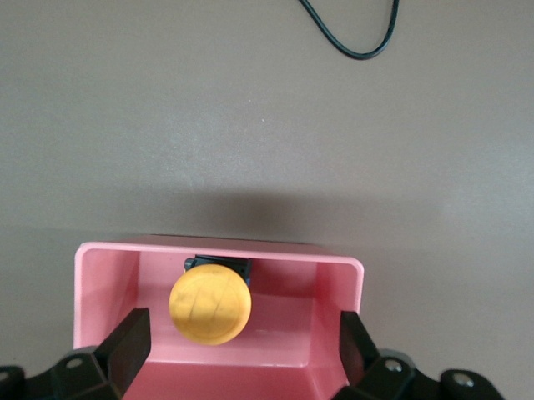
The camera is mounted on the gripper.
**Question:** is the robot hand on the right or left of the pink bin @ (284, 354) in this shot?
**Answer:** left

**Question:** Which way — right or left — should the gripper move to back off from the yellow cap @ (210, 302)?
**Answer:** right

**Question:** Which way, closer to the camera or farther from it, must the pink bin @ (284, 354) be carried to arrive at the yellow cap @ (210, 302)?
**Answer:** closer

